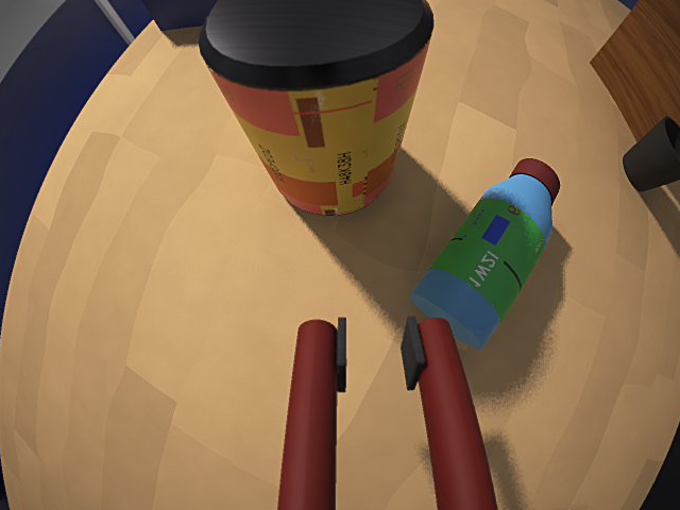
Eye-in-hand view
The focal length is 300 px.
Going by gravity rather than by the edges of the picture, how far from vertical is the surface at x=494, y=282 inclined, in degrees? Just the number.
86
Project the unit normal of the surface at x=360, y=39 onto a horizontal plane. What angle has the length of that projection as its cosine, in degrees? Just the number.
90
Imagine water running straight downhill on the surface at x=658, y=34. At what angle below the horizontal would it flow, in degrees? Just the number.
90
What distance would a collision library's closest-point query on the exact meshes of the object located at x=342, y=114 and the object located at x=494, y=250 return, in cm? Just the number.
4.4
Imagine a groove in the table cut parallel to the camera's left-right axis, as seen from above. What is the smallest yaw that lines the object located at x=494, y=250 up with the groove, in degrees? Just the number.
50
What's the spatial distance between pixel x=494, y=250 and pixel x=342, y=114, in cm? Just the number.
8.6
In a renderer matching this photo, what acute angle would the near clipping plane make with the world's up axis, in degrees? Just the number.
80
